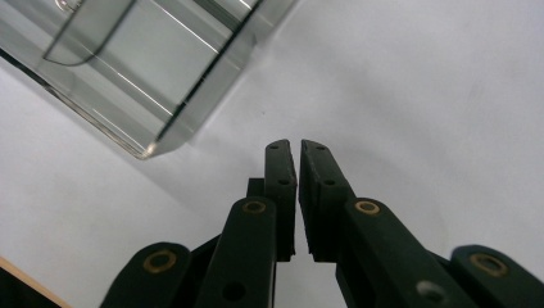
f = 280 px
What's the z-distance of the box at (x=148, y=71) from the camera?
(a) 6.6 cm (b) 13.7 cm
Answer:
b
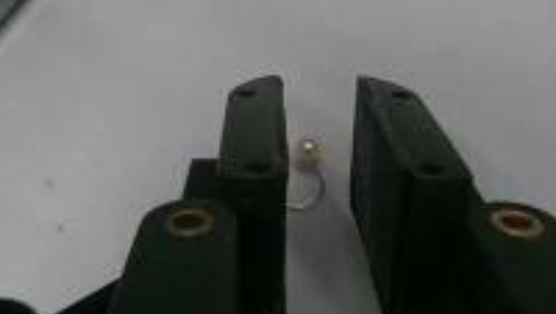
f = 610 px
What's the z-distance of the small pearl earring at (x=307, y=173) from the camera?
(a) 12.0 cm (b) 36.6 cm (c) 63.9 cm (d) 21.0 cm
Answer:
a
